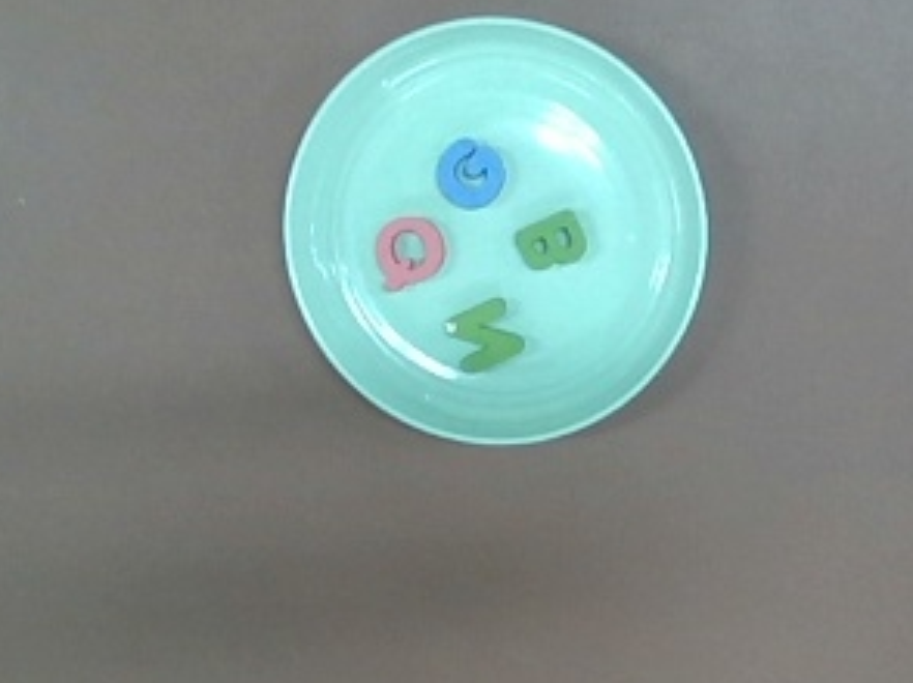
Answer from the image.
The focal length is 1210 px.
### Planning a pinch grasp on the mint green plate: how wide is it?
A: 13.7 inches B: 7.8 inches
B

